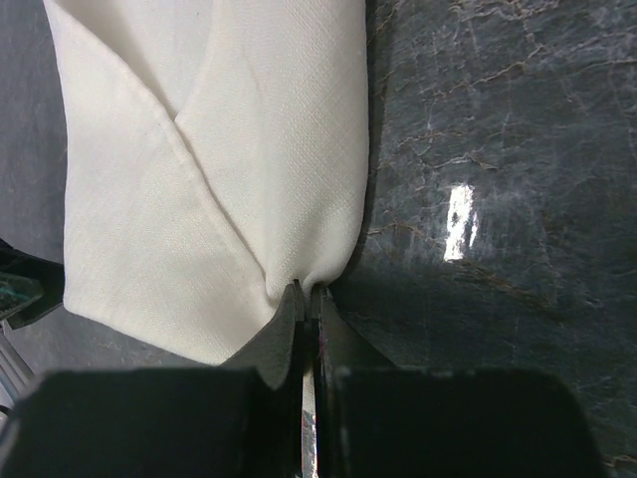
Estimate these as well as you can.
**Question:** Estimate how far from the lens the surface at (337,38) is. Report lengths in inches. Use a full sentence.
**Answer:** Looking through the camera, the surface at (337,38) is about 4.9 inches away.

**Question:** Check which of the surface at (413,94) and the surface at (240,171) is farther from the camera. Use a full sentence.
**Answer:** As for the surface at (413,94) and the surface at (240,171), the farther away is the surface at (240,171).

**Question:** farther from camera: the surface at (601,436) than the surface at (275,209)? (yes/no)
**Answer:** no

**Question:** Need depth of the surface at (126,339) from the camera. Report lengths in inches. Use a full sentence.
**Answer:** From the look of it, the surface at (126,339) is 11.1 inches from the camera.

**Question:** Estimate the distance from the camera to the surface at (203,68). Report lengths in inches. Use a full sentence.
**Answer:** The distance from the camera to the surface at (203,68) is 6.8 inches.

